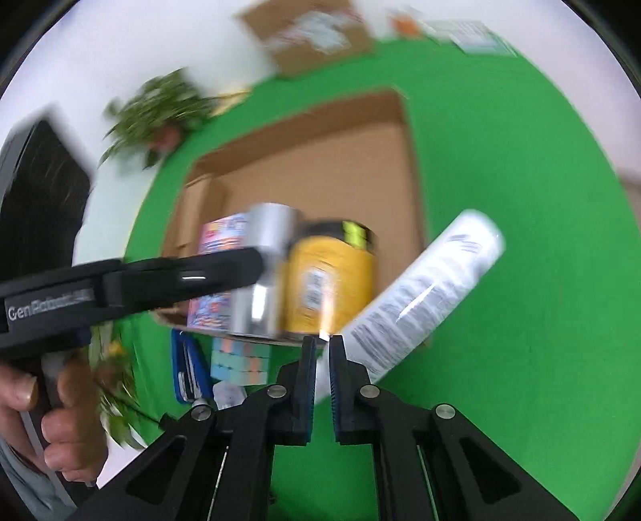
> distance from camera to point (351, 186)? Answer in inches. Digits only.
12.2
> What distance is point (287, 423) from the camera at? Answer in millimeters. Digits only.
64
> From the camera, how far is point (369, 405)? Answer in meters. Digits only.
0.066
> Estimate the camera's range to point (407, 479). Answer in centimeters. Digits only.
3.7
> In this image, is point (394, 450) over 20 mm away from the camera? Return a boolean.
true
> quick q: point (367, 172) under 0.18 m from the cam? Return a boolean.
false
